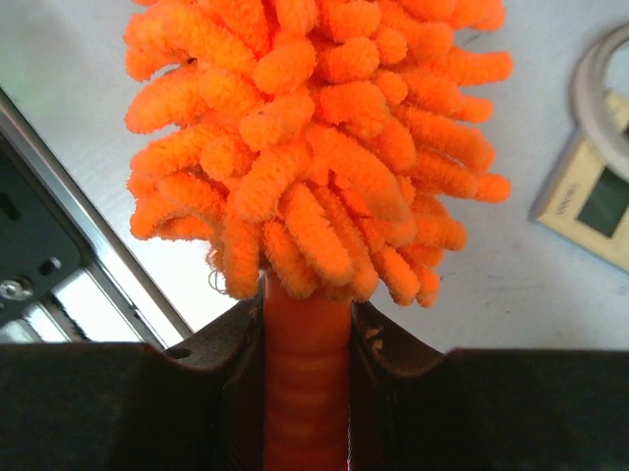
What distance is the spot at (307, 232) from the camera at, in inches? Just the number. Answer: 3.2
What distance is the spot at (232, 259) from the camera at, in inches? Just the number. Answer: 3.3
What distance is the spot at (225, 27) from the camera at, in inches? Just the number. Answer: 3.1
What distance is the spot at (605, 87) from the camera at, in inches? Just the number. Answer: 8.0
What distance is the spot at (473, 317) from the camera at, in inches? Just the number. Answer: 8.4
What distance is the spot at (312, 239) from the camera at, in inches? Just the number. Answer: 3.2
